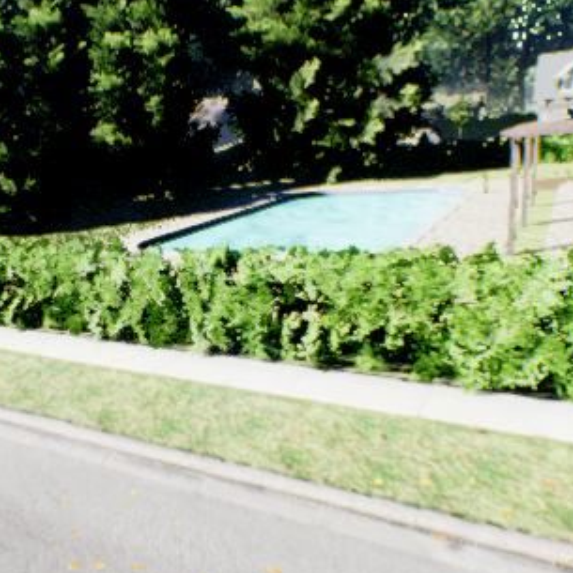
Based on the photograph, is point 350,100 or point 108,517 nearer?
point 108,517

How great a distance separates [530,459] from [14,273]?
9744mm

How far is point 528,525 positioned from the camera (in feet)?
19.3

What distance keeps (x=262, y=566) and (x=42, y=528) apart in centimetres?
225

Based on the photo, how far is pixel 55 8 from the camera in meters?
27.8

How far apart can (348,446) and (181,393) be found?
105 inches

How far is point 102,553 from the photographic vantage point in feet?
17.6

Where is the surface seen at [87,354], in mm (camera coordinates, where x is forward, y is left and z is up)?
(10366, 3628, -1229)

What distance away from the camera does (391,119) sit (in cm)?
4227

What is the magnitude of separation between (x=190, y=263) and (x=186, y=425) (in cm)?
343

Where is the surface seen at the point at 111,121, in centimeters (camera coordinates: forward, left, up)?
(3410, 1036, 971)

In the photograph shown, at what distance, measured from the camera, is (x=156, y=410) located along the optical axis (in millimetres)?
8092

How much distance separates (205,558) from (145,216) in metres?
27.4

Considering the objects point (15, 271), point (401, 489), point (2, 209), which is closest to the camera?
point (401, 489)

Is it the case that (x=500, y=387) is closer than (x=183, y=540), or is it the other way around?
(x=183, y=540)

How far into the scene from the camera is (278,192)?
129 ft

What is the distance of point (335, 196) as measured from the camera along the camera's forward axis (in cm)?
3832

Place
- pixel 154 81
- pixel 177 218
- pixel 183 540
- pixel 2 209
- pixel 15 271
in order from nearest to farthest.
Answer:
pixel 183 540 → pixel 15 271 → pixel 2 209 → pixel 177 218 → pixel 154 81

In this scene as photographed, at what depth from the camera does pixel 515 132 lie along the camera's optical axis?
16.8 m

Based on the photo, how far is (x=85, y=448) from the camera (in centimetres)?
729

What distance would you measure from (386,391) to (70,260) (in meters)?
6.19

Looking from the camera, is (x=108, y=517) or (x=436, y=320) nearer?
(x=108, y=517)

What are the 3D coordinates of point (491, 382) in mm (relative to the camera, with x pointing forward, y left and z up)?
(9268, -2758, -1367)
